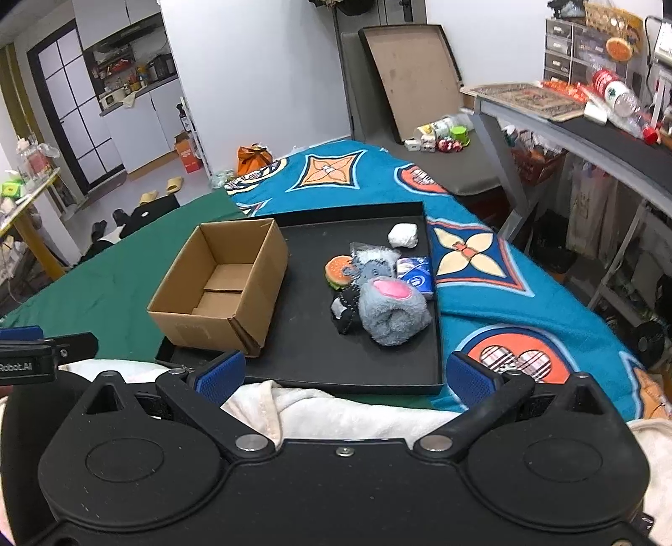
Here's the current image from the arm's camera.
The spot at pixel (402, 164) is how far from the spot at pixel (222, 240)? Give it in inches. 18.0
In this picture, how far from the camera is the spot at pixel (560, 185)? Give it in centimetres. 74.7
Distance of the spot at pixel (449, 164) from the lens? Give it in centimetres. 75.0
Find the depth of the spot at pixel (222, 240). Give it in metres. 0.500
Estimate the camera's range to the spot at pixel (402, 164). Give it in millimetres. 716
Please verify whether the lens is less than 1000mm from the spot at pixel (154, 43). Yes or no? No
